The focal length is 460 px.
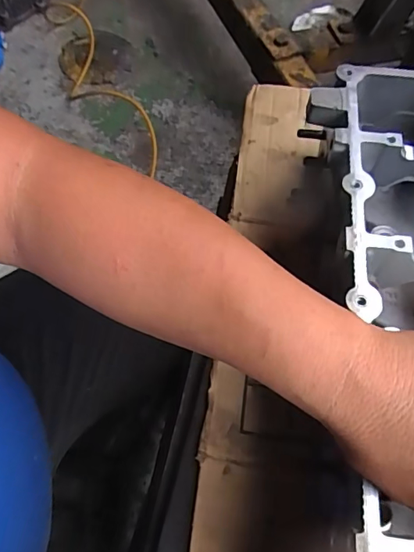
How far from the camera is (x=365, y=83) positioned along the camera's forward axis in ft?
1.381

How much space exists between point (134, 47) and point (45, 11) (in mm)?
238

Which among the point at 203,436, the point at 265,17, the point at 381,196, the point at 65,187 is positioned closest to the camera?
the point at 65,187

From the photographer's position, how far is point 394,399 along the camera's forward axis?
0.219 m

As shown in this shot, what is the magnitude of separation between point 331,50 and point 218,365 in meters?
0.864

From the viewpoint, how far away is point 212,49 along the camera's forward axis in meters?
1.190

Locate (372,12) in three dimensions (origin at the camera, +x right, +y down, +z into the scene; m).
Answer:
(0.336, -0.534, 1.022)

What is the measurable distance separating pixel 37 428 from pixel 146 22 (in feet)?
3.708

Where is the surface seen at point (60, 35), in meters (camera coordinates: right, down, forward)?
(-0.376, -0.603, 1.216)

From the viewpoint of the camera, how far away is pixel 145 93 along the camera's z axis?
1.146m

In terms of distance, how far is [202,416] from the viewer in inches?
15.61

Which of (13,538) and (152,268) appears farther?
(13,538)

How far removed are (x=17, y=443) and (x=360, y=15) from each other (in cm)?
108.5

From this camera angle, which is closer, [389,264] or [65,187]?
[65,187]

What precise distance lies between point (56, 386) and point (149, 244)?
0.272 metres

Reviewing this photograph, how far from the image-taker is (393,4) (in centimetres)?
99.0

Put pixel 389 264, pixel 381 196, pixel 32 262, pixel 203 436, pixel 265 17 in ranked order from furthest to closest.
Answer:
pixel 265 17, pixel 381 196, pixel 203 436, pixel 389 264, pixel 32 262

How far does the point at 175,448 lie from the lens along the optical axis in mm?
398

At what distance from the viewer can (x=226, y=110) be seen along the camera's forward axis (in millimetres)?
1137

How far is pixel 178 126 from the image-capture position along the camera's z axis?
113.5cm

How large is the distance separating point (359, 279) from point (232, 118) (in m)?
0.891

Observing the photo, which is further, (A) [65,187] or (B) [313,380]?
(A) [65,187]

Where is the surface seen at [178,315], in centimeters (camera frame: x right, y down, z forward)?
(-1.6, 2.3, 24.7)
